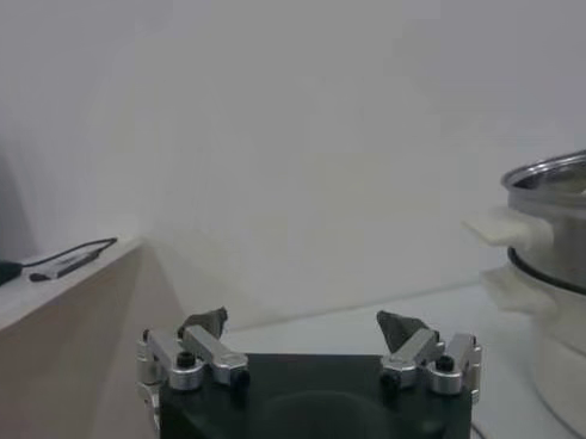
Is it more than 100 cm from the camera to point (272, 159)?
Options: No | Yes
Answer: No
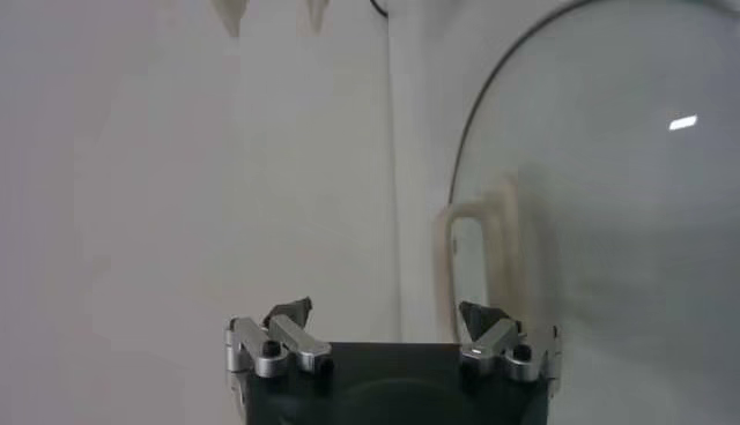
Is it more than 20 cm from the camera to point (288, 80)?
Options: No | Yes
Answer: Yes
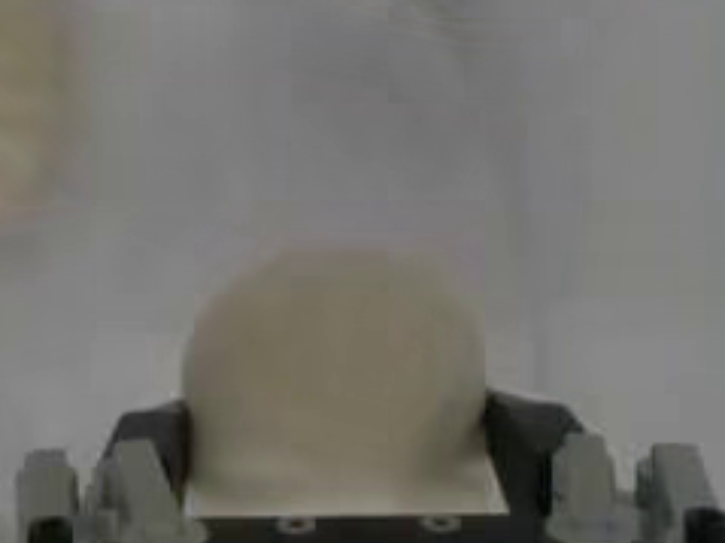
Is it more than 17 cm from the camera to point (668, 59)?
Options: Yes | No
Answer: Yes
